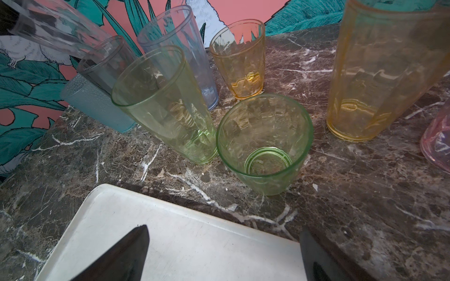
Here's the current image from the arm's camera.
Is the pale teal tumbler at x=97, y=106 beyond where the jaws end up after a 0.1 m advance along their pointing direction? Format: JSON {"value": true}
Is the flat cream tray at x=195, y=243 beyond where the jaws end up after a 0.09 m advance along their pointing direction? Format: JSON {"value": false}
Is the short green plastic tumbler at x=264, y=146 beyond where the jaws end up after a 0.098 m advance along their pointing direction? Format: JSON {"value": true}
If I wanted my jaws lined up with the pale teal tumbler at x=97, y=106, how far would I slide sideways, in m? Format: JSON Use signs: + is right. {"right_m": -0.234}
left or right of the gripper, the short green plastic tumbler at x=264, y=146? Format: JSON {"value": "right"}
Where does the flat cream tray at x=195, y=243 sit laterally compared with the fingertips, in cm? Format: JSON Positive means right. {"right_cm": -3.5}
